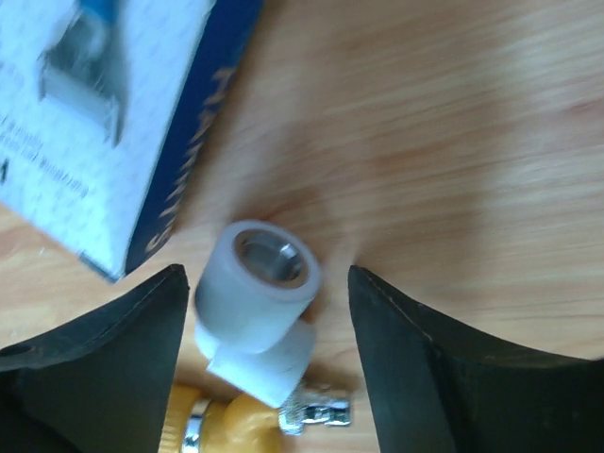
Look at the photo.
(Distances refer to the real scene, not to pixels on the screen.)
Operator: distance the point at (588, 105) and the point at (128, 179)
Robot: 5.1 inches
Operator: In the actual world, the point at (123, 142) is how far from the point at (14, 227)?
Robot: 5.0 inches
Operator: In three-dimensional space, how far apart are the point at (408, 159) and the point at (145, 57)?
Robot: 3.2 inches
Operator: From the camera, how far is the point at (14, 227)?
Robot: 7.7 inches
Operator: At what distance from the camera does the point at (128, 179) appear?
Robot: 4.8 inches
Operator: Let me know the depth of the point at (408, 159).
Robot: 5.1 inches
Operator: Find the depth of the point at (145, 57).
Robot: 4.1 inches
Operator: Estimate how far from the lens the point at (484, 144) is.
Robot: 4.8 inches
